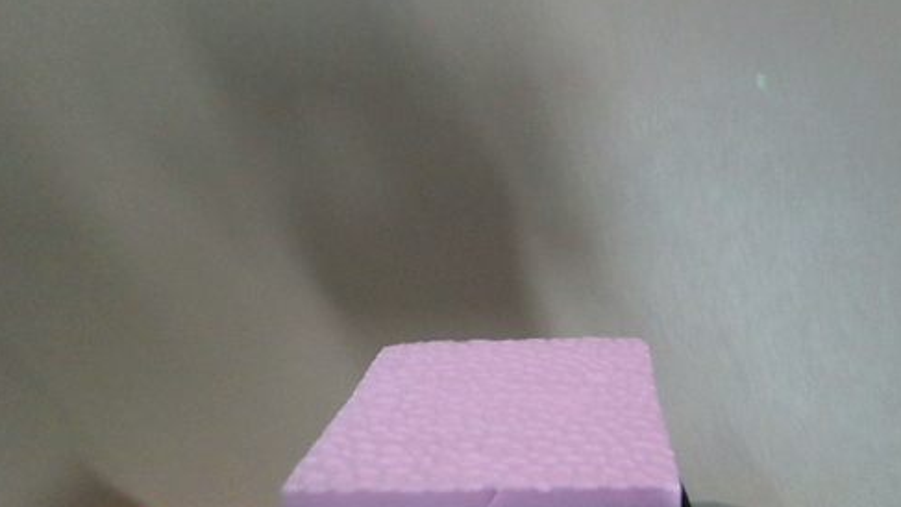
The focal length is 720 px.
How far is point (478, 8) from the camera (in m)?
0.250
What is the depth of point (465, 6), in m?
0.250
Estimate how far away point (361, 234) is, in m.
0.260
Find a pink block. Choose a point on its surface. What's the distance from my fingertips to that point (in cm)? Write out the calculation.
Where the fingertips would meet: pixel (510, 459), depth: about 16.4 cm
Pink block: pixel (489, 493), depth: about 10.0 cm
Ahead = object depth - fingertip depth = 10.0 - 16.4 = -6.4 cm
Right of the fingertips: about 0.1 cm
Down from the fingertips: about -1.9 cm
Distance = sqrt(ahead^2 + right^2 + down^2) = sqrt((-6.4)^2 + 0.1^2 + (-1.9)^2) = 6.7 cm
